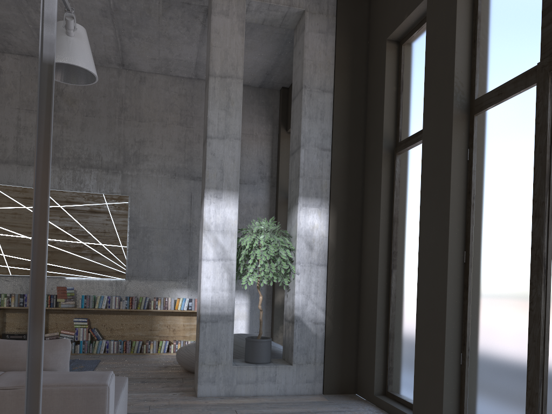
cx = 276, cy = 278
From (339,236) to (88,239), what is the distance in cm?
483

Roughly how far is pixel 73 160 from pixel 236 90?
4.16 m

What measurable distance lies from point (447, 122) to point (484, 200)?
32.2 inches

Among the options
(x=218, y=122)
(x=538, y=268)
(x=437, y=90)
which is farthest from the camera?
(x=218, y=122)

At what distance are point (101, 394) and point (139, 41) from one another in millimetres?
6673

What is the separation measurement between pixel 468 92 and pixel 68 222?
679 cm

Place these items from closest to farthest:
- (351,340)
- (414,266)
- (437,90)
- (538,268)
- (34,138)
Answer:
(538,268) < (437,90) < (414,266) < (351,340) < (34,138)

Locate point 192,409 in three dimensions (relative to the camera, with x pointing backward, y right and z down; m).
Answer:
(-5.02, -0.89, 1.39)

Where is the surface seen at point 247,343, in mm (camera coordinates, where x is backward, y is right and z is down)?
(-5882, -359, 814)

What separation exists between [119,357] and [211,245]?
354 cm

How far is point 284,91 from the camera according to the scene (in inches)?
358

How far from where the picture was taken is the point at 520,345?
3583 millimetres

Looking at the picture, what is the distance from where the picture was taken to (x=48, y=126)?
2.04 meters

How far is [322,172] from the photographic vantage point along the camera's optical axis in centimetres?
588

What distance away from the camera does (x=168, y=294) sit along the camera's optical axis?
8.76 meters

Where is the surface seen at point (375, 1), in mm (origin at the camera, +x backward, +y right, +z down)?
(-5845, 1237, -3417)

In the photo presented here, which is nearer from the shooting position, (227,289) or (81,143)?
(227,289)

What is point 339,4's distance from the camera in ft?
19.4

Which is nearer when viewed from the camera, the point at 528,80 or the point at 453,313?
the point at 528,80

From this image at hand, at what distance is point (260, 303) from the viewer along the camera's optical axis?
19.5 feet

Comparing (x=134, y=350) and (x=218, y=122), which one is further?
(x=134, y=350)

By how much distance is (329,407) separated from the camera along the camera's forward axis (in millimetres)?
5309

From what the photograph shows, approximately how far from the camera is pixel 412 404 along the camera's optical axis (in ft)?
16.2
